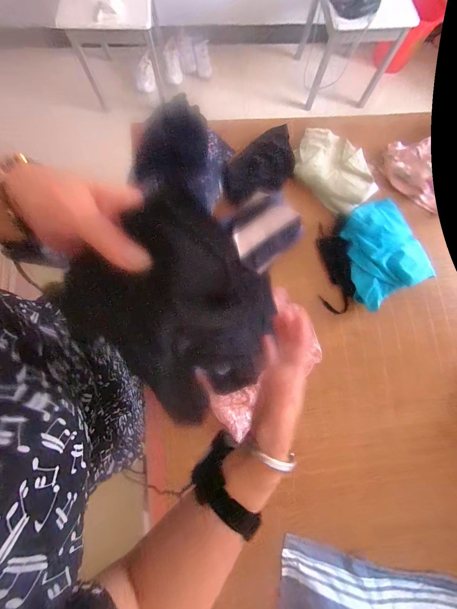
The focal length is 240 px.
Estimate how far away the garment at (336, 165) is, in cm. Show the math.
Endpoints: (305, 129), (372, 197)
Real span ≈ 30.5 cm
Span in the image = √((372 - 305)² + (197 - 129)²) = 95 px
Distance from the camera = focal length × real span / span in the image = 240 × 30.5 / 95 = 77.1 cm
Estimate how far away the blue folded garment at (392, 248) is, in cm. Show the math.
Endpoints: (356, 207), (404, 289)
Real span ≈ 27.7 cm
Span in the image = √((404 - 356)² + (289 - 207)²) = 95 px
Distance from the camera = focal length × real span / span in the image = 240 × 27.7 / 95 = 70.0 cm
